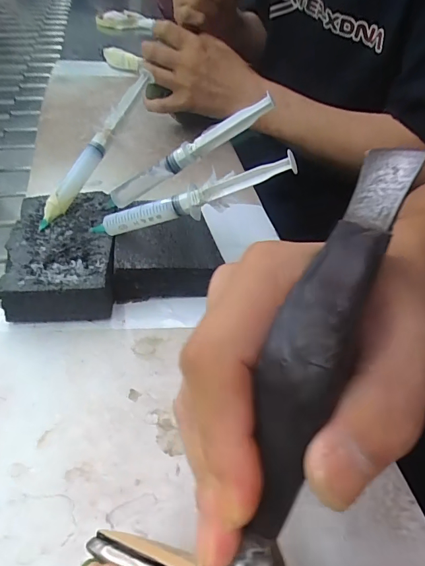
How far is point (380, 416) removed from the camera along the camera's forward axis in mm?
113

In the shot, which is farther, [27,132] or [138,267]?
[27,132]

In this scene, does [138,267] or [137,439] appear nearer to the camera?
[137,439]

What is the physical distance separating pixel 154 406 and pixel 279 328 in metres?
0.168

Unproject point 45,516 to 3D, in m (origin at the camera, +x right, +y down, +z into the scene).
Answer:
(-0.088, 0.122, 0.215)

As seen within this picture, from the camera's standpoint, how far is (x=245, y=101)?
0.546 m

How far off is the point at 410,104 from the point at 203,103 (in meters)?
0.244

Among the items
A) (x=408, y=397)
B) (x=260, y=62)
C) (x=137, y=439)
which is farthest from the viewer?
(x=260, y=62)

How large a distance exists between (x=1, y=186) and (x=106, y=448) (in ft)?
1.435

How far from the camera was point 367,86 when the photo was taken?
0.611 metres

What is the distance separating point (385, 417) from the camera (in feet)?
0.370

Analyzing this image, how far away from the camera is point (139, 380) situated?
0.916 feet

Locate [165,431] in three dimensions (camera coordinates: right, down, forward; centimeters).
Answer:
(-2.9, 9.3, 25.5)

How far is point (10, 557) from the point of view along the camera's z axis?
0.201 meters

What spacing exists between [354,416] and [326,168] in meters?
0.480

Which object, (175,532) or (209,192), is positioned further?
(209,192)

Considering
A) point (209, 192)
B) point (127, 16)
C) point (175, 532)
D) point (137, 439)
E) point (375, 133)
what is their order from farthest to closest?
point (127, 16) > point (375, 133) > point (209, 192) > point (137, 439) > point (175, 532)

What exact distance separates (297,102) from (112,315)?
1.169 feet

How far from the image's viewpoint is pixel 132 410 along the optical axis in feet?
0.864

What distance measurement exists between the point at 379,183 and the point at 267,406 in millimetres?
95

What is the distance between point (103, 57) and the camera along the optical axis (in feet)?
2.520

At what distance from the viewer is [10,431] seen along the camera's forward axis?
0.807 ft

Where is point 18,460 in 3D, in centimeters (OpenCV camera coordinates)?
(-11.1, 10.1, 23.4)
